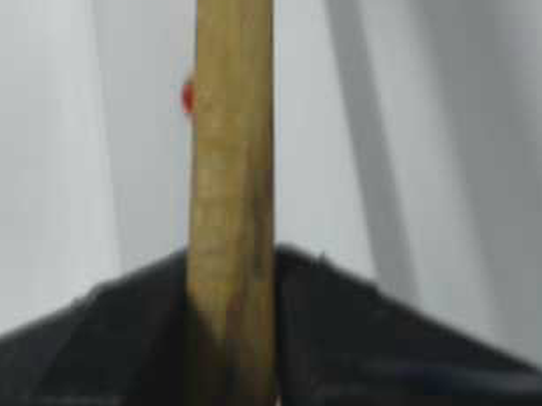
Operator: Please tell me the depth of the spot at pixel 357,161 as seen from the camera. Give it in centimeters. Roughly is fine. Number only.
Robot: 28
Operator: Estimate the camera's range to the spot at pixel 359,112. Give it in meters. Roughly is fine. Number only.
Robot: 0.29
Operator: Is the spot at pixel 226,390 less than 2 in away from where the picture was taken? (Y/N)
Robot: N
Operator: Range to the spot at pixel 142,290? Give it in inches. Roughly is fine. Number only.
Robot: 4
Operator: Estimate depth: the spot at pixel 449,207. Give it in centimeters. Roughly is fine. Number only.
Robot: 28
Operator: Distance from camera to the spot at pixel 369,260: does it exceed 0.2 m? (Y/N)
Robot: Y
